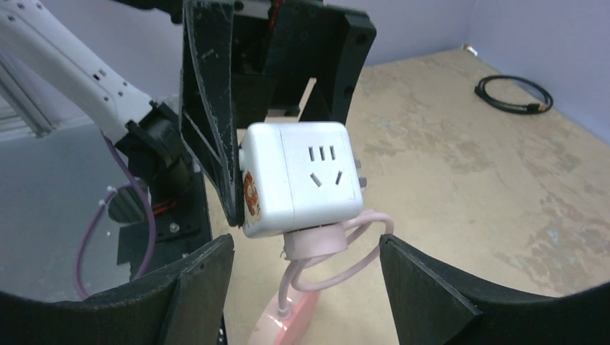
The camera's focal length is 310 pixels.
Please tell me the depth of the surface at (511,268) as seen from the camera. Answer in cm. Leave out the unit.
40.7
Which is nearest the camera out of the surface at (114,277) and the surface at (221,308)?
surface at (221,308)
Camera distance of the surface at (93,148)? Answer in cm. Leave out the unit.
59.4
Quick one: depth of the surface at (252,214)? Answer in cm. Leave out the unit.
16.3
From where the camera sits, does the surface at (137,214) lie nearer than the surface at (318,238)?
no
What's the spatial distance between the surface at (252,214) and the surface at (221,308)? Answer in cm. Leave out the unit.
5.1
